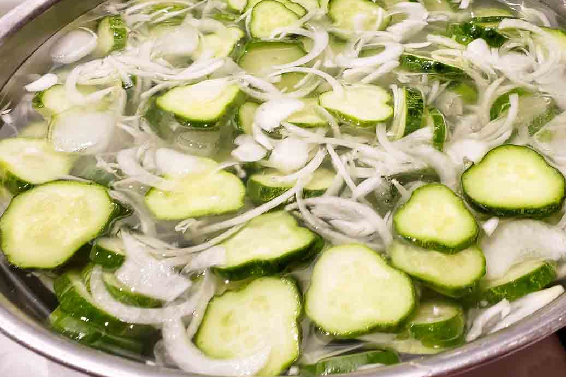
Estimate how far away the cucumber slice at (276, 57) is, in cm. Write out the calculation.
Edge pixels: (245, 71), (297, 43)
Real size ≈ 3.5 cm
Size in pixels = sqrt((297 - 245)^2 + (71 - 43)^2) = 59 px
Focal length ≈ 940 px
Distance from the camera = focal length * real size / size in pixels = 940 * 3.5 / 59 = 55.8 cm
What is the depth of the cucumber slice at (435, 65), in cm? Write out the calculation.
Edge pixels: (400, 60), (463, 73)
Real size ≈ 3.7 cm
Size in pixels = sqrt((463 - 400)^2 + (73 - 60)^2) = 64 px
Distance from the camera = focal length * real size / size in pixels = 940 * 3.7 / 64 = 54.3 cm
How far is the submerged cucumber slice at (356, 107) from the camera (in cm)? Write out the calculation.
Edge pixels: (320, 104), (392, 104)
Real size ≈ 4.0 cm
Size in pixels = 392 - 320 = 72 px
Distance from the camera = focal length * real size / size in pixels = 940 * 4.0 / 72 = 52.2 cm
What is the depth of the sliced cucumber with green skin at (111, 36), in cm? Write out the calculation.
Edge pixels: (109, 15), (109, 53)
Real size ≈ 2.4 cm
Size in pixels = 53 - 15 = 38 px
Distance from the camera = focal length * real size / size in pixels = 940 * 2.4 / 38 = 59.4 cm
